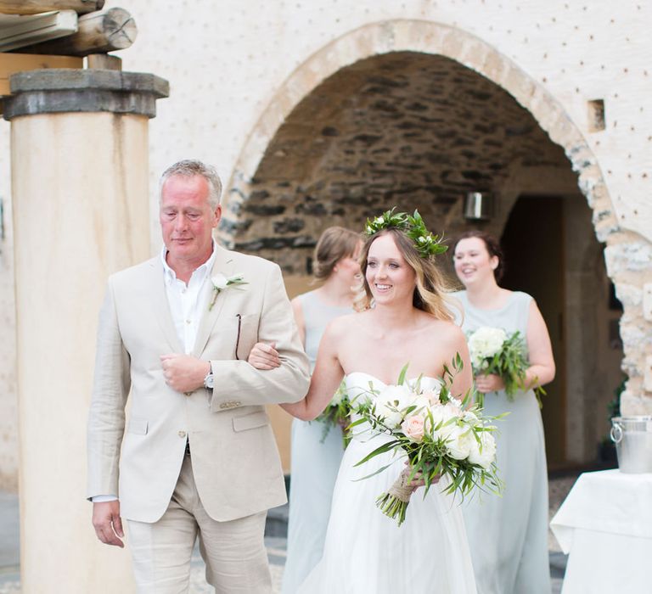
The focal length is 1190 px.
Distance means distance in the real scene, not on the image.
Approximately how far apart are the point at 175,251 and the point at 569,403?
868 cm

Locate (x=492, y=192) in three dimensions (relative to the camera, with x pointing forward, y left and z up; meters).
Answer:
(11.15, -1.57, 0.99)

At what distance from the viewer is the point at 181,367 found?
11.8 feet

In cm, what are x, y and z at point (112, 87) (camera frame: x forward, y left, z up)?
(524, 94, 92)

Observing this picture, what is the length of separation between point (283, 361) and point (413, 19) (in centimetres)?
489

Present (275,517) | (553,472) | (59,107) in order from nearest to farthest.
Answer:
(59,107) < (275,517) < (553,472)

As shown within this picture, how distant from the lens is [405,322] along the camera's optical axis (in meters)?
4.13

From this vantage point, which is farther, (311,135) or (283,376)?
(311,135)

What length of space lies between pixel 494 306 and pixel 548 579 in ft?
4.74

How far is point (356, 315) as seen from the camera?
4270 mm

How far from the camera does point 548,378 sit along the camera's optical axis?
604 cm

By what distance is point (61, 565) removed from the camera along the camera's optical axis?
5242 millimetres

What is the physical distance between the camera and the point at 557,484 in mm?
10461

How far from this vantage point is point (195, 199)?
3.65 meters

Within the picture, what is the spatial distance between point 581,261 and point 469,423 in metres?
8.30

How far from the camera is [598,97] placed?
277 inches

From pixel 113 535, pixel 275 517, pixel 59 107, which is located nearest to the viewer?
pixel 113 535

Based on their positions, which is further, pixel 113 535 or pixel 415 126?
pixel 415 126

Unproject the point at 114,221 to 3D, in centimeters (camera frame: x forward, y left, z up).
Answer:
(531, 95, 34)

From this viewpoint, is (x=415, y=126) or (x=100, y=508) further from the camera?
(x=415, y=126)

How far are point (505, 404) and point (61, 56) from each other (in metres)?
2.85

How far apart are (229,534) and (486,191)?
7.80 meters

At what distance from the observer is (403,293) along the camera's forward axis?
4.08m
